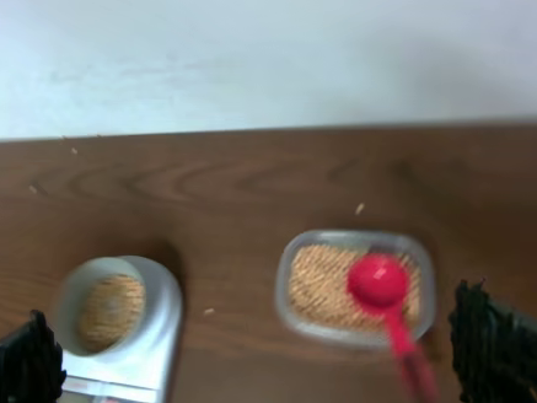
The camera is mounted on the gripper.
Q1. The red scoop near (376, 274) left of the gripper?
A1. no

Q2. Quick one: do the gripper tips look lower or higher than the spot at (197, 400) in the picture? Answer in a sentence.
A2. The gripper tips are higher in the picture.

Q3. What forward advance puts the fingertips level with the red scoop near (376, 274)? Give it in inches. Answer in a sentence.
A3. For the fingertips to be even with the red scoop near (376, 274), the arm must advance 11.6in.

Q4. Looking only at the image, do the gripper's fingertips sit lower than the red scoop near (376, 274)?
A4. Yes.

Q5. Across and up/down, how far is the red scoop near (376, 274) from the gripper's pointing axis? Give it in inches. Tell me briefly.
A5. It's 5.8in to the right and 7.5in down.

